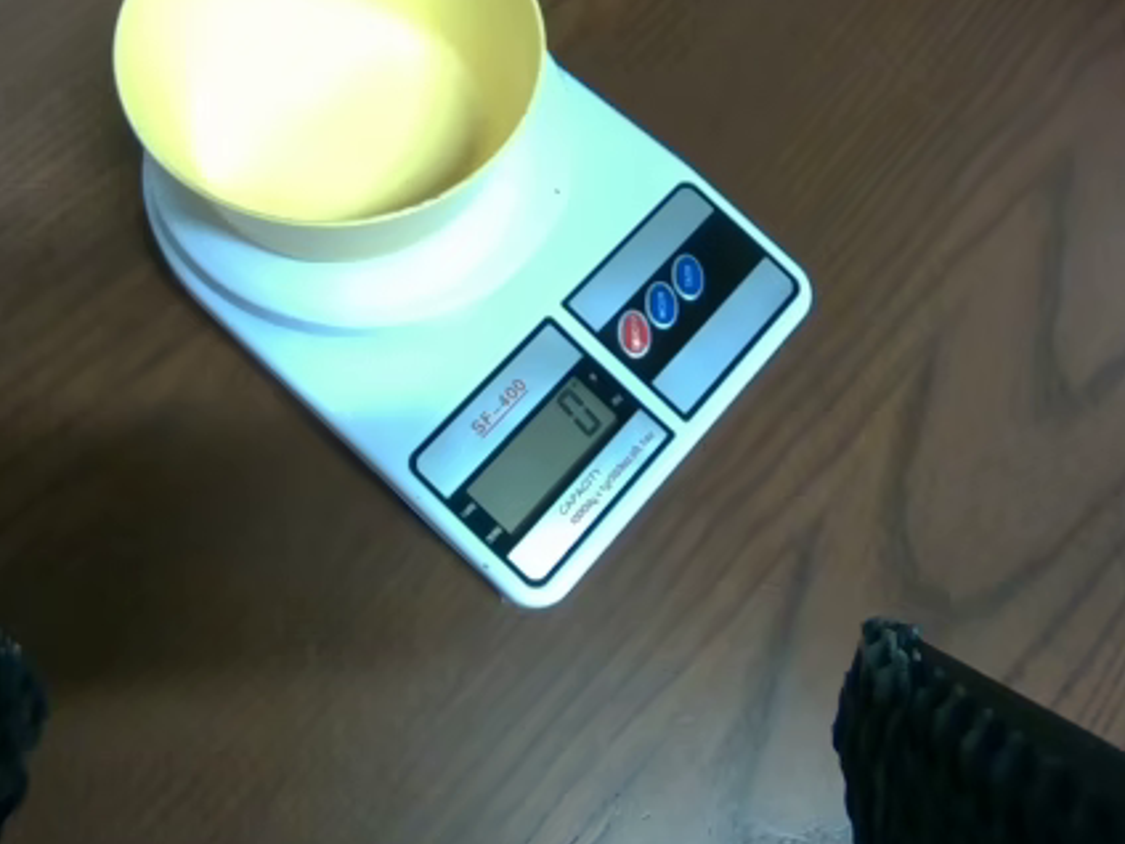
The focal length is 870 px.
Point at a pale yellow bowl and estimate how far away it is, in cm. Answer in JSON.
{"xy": [330, 35], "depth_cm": 28.7}
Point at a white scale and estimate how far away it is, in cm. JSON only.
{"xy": [521, 356], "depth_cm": 27.4}
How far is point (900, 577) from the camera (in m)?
0.276
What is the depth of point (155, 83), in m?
0.255
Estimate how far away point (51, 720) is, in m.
0.246
